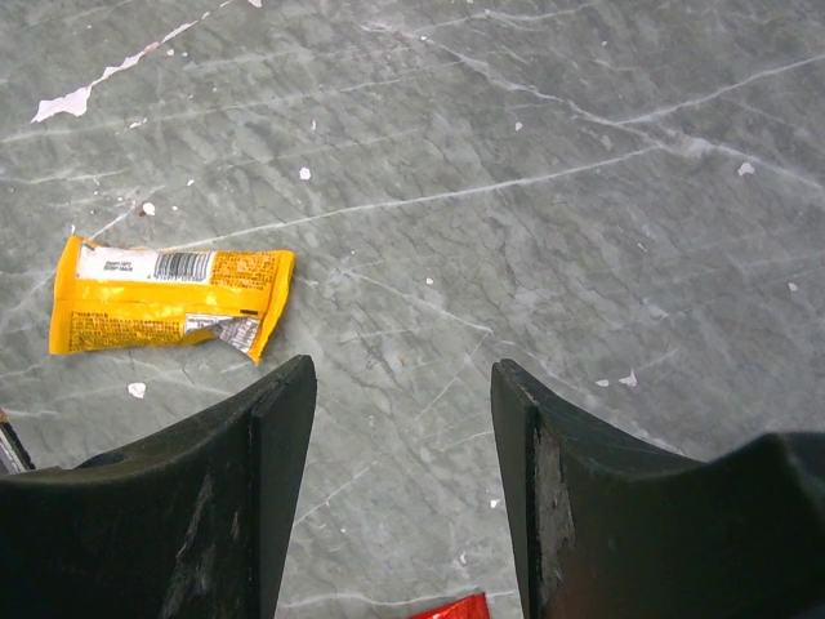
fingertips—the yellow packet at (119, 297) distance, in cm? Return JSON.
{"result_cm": 20.6}
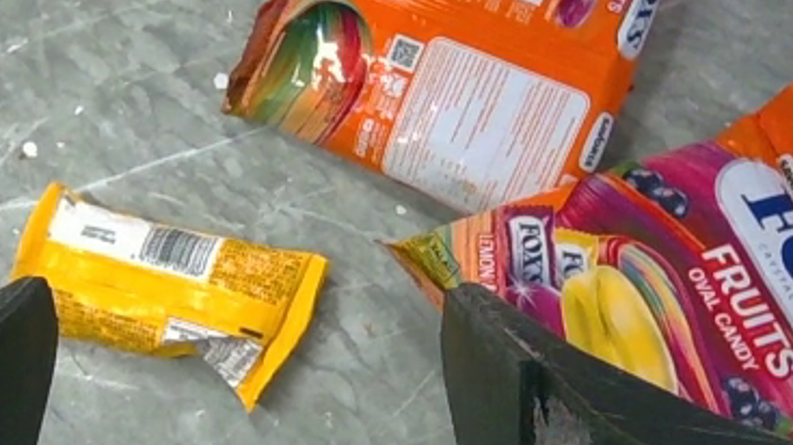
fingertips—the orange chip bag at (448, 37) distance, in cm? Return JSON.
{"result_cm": 19.7}
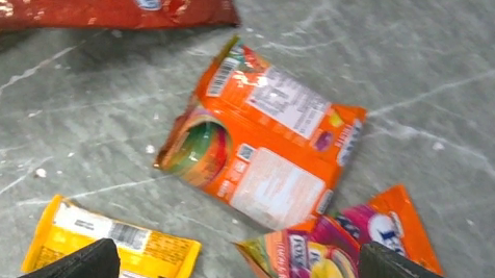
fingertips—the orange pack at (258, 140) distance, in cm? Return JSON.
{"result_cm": 19.7}
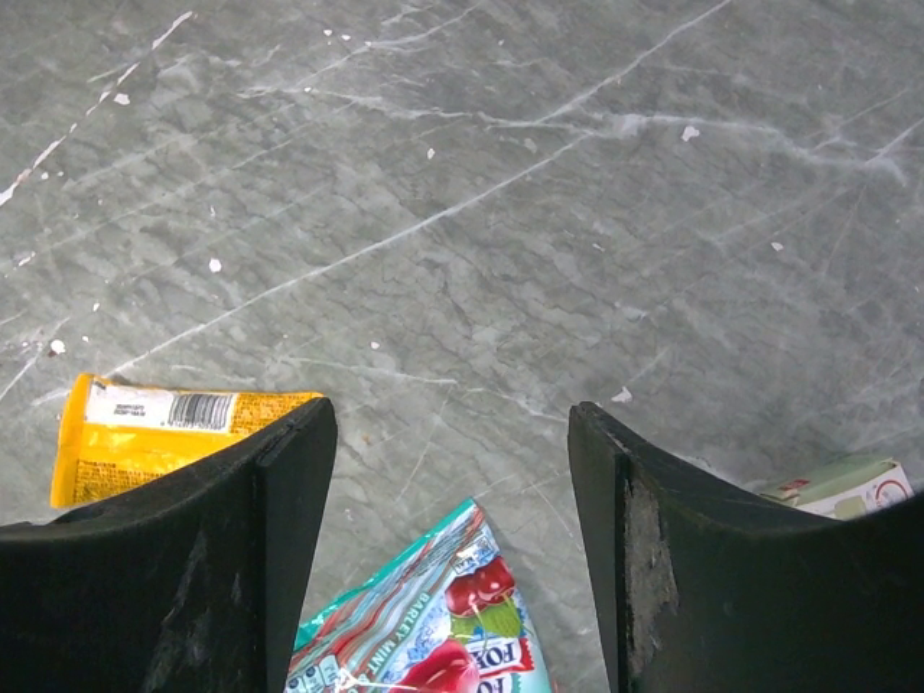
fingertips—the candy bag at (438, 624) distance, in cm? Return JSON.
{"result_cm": 15.2}
